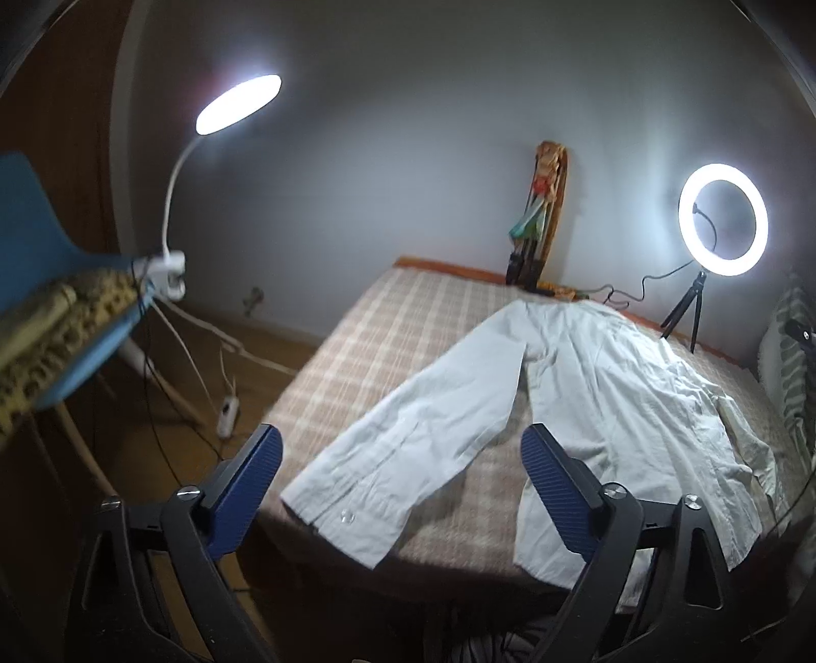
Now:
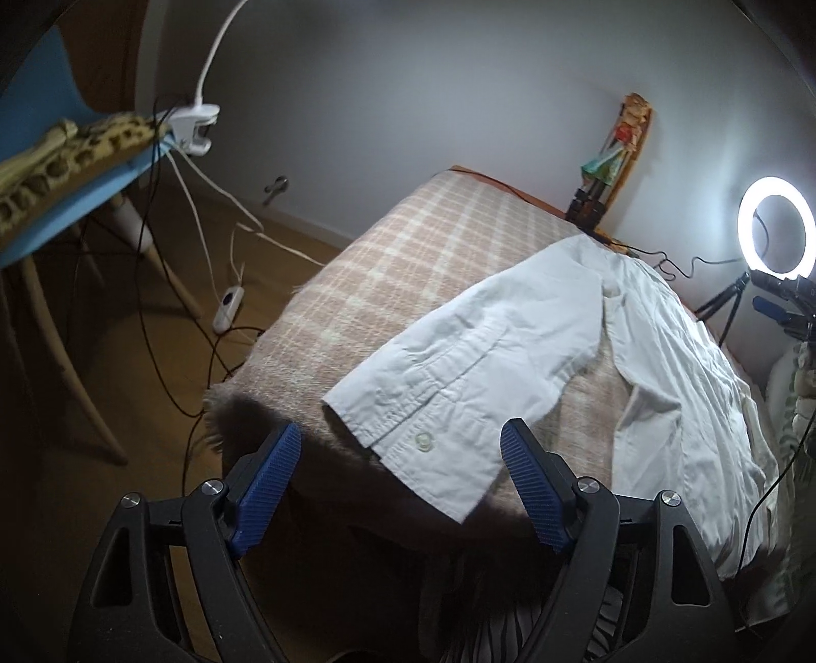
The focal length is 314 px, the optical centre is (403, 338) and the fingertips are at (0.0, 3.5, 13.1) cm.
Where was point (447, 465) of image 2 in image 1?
[363, 531]
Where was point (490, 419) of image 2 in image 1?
[393, 498]
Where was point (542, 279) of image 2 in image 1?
[461, 367]
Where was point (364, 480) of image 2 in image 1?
[312, 543]
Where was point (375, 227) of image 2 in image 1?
[319, 352]
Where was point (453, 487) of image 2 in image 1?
[367, 545]
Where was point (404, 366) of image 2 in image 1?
[331, 468]
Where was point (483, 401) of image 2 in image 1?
[388, 486]
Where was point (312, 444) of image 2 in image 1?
[278, 524]
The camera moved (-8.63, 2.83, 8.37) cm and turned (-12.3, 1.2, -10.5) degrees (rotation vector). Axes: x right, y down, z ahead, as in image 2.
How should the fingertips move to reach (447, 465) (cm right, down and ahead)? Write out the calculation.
In image 1: (363, 531)
Lens distortion: too large to triangulate
Depth ≈ 16.3 cm
Right of the camera ≈ 2.4 cm
Down from the camera ≈ 7.1 cm
From the fingertips = (right, down, depth) − fingertips = (2.4, 7.1, 16.3) − (0.0, 3.5, 13.1) = (2.4, 3.6, 3.2) cm
Is that point where the fingertips would close? no
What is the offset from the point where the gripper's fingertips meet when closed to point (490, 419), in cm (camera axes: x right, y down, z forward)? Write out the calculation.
In image 1: (393, 498)
Lens distortion: small
Corrected for the turn = (393, 498) rotated by (12.3, -1.2, 10.5) degrees = (367, 416)
Disparity in x = 367 − 490 = -123 px
Pixels from centre = 367 − 403 = -36 px
Depth = (focal length × move right − pixels from centre × move ahead) ÷ disparity = (314 × (-8.63) − (-36) × 8.37) ÷ (-123) = (-2709.82 − (-301.32)) ÷ (-123) = -2408.5 ÷ (-123) = 19.6 cm
Right of the camera ≈ 5.7 cm
Down from the camera ≈ 5.3 cm
From the fingertips = (right, down, depth) − fingertips = (5.7, 5.3, 19.6) − (0.0, 3.5, 13.1) = (5.7, 1.8, 6.5) cm
Is that point where the fingertips would close? no
